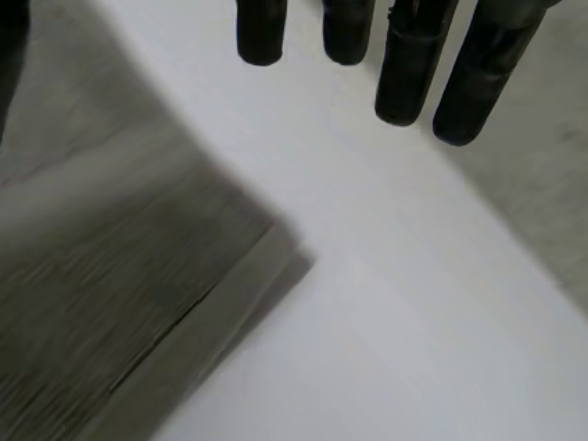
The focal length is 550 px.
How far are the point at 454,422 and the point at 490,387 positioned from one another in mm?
68

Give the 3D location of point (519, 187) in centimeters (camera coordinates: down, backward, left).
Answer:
(-3.4, -61.9, -24.1)

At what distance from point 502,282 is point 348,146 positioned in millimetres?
197

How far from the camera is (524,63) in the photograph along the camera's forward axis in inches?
22.69

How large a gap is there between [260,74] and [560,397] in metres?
0.372

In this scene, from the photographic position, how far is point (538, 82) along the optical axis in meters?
0.578

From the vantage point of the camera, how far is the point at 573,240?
614mm

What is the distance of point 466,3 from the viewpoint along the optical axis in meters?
0.580

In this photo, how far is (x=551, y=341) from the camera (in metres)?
0.527

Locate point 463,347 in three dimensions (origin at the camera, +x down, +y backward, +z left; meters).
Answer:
(0.094, -0.411, -0.124)

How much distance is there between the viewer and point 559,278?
0.631 m

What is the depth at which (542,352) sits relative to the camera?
49.9cm

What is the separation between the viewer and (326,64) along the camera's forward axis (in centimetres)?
57.2

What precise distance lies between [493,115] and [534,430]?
1.085 feet

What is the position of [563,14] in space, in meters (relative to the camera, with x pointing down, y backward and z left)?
(-0.192, -0.551, -0.251)

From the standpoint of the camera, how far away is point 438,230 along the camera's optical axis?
1.703 ft
